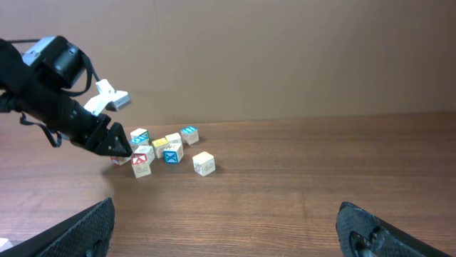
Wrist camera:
how far is the hand from the pale cube @ 173,138 at the finger tips
(Unit: centimetres) Digits only.
42.5
Moving forward 14 cm along where it's aimed, does the hand stay short of the bird cube @ 173,152? Reply YES or NO.
YES
Where is the bird cube @ 173,152 left-right relative to the gripper fingers, and how far, in centimetres? Digits only. Count right as positive.
-10.6
